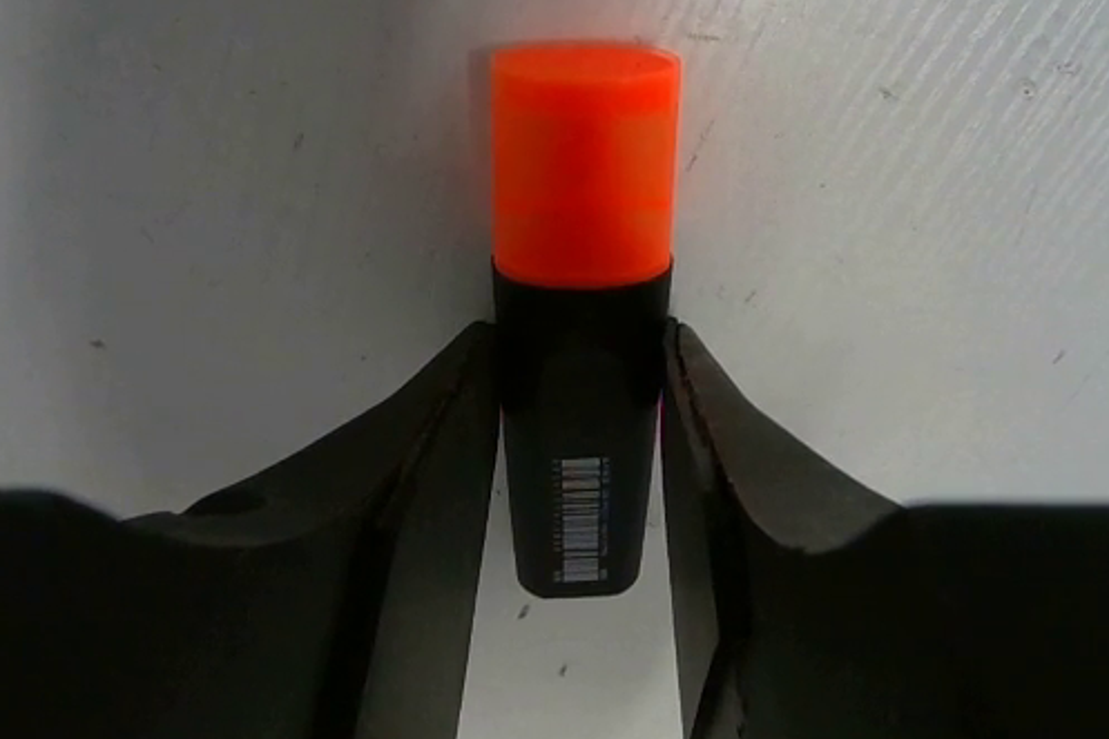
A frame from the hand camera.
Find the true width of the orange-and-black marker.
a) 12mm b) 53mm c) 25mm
c) 25mm
